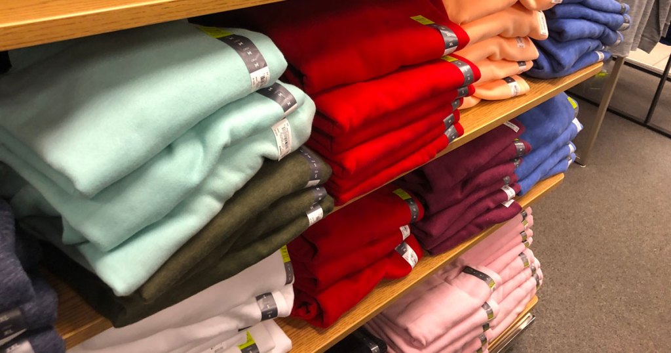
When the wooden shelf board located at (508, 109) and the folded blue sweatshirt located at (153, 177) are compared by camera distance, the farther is the wooden shelf board.
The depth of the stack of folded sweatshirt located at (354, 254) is 1140 millimeters.
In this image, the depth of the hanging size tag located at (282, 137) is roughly 849 millimeters.
